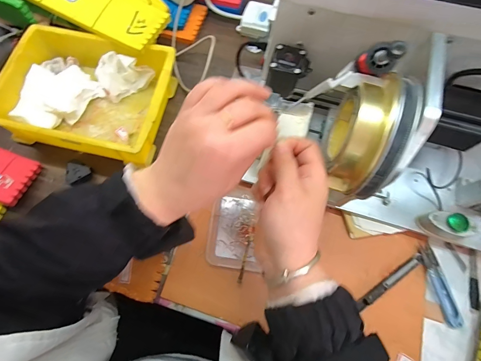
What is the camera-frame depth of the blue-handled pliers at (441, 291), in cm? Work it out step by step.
Edge pixels: (422, 246), (457, 328)
Physical size across the line of sight ≈ 11.3 cm
Size in the image = √((457 − 422)² + (328 − 246)²) = 89 px
Focal length ≈ 290 px
Distance from the camera = focal length × physical size / size in the image = 290 × 11.3 / 89 = 36.8 cm
